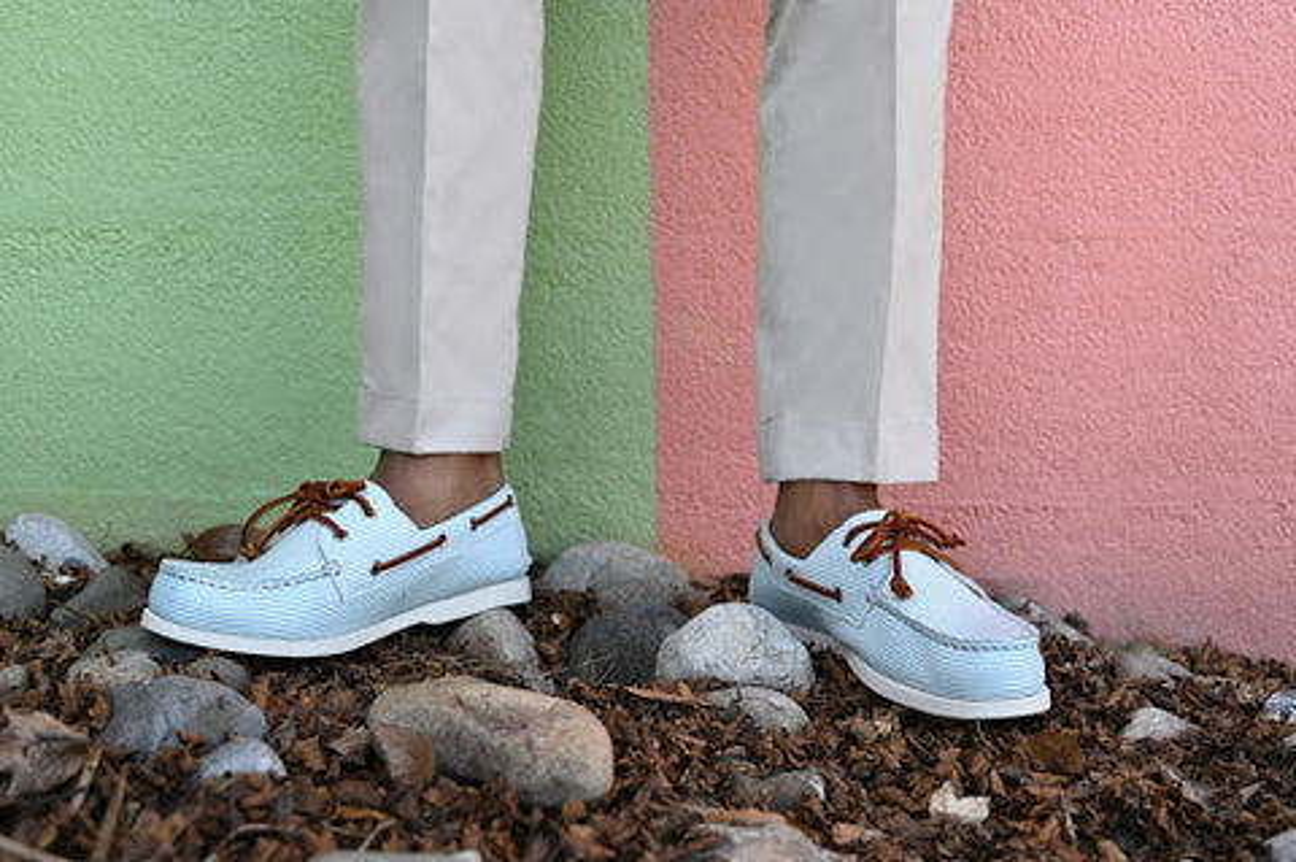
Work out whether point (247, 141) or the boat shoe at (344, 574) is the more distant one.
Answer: point (247, 141)
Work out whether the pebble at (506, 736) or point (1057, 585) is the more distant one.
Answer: point (1057, 585)
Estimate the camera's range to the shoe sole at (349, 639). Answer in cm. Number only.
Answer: 125.2
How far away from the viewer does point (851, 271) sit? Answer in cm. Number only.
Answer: 126.9
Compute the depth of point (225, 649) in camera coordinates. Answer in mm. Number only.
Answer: 1217
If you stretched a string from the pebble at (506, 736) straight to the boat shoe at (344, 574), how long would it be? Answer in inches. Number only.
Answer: 9.8
